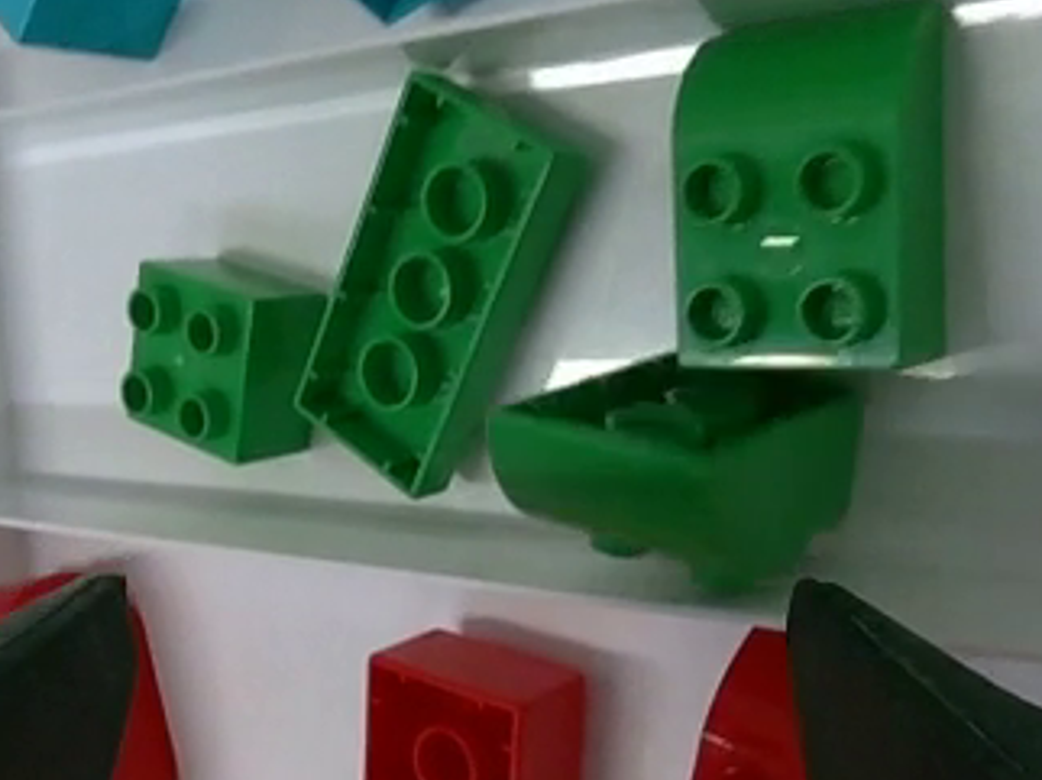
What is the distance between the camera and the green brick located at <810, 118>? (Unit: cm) approximately 16.0 centimeters
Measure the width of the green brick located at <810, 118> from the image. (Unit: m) approximately 0.034 meters
